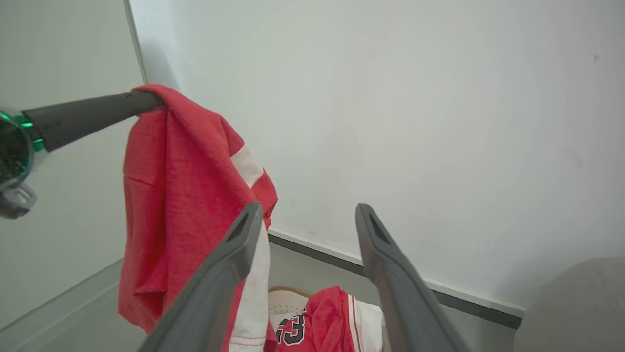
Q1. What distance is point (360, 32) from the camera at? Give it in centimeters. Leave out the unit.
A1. 47.4

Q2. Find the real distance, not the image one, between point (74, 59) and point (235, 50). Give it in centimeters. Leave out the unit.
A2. 38.7

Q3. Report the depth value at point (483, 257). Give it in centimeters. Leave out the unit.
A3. 54.2

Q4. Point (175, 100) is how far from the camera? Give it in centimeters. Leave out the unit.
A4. 16.7

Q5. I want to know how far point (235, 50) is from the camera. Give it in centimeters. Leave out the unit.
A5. 63.1

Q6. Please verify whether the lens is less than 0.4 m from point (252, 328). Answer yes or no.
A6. yes

